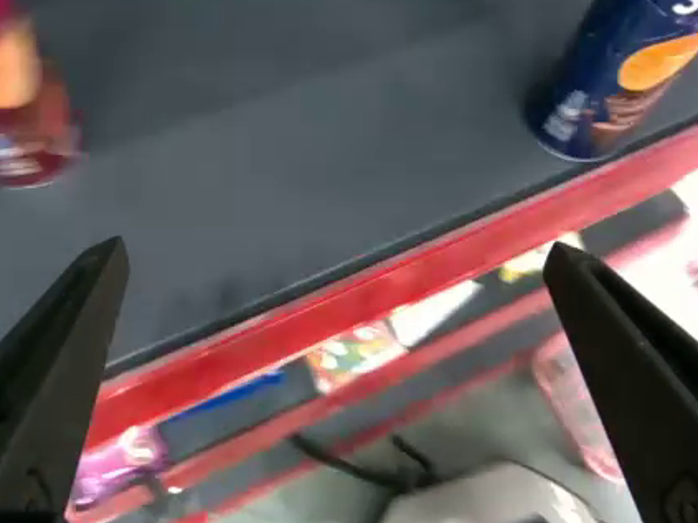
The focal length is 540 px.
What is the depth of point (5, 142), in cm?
28.8
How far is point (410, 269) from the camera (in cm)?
31.7
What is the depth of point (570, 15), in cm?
38.2
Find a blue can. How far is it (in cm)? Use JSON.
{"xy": [654, 17], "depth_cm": 24.7}
